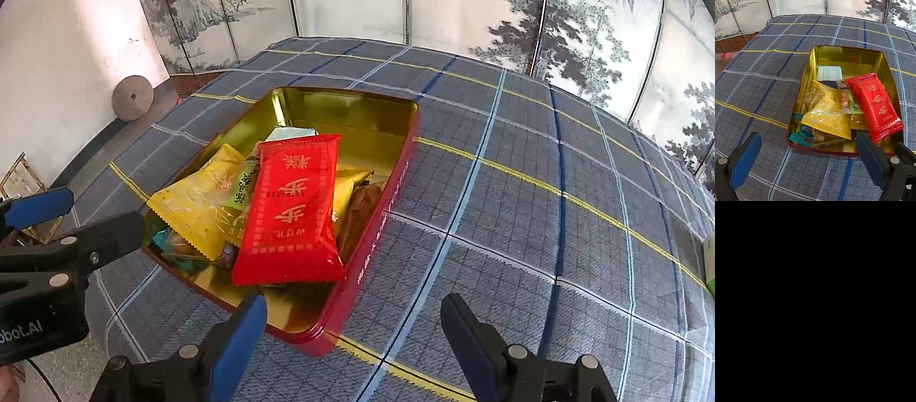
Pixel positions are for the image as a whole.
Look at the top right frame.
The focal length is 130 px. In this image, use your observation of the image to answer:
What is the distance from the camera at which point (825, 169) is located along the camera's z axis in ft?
0.619

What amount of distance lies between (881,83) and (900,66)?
0.363ft

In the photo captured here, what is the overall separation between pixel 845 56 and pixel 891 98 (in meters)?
0.151

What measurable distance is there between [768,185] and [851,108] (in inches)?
7.00

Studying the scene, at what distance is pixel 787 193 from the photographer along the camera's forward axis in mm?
163

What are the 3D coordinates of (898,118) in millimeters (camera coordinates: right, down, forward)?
(120, 26, 163)

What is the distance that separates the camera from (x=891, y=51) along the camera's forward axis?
35.2cm

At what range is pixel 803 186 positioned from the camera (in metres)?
0.172

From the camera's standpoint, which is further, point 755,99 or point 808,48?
point 808,48

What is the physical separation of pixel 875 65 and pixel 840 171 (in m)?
0.261

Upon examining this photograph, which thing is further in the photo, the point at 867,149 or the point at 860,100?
the point at 860,100

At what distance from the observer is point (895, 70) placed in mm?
304

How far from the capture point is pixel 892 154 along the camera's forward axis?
0.155 meters

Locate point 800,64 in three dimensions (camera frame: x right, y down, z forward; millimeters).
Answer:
(-38, -94, 333)

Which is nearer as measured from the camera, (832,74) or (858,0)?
(832,74)

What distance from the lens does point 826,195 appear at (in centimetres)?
16.1

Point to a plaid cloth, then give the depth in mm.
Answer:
[766, 84], 301 mm

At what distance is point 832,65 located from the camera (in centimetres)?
31.8
